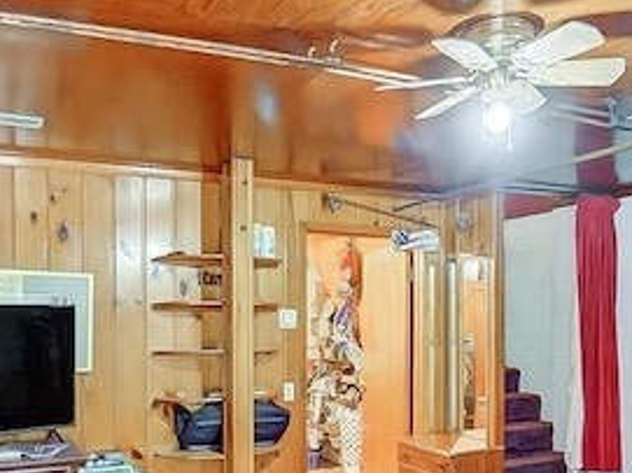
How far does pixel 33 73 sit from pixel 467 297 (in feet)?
10.7

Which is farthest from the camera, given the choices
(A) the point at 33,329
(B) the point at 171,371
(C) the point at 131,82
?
(B) the point at 171,371

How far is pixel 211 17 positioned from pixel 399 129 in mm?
1409

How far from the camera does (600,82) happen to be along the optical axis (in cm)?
232

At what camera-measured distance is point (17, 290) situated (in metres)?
3.67

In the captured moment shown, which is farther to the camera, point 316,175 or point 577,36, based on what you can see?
point 316,175

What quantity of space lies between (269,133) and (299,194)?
1123 mm

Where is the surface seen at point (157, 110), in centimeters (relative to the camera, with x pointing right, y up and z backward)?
(-71, 54, -312)

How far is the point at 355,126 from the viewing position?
135 inches

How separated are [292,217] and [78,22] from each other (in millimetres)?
2468

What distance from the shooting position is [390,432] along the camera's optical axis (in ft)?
17.5

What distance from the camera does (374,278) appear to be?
5.71 metres

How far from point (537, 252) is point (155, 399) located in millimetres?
3470

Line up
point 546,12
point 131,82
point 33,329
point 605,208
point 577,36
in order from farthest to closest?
point 605,208
point 33,329
point 131,82
point 546,12
point 577,36

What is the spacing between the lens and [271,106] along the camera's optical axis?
10.1 feet

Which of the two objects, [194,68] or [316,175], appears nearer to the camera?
[194,68]

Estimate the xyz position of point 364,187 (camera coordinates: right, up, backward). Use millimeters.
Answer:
(310, 303, -4802)

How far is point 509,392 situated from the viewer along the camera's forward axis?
5.52 metres

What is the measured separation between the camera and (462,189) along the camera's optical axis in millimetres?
4762

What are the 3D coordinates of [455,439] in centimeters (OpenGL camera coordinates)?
(95, -140, -470)

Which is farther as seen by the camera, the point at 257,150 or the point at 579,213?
the point at 579,213

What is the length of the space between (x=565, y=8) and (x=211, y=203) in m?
2.47

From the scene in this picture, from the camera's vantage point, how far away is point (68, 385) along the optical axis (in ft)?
11.4
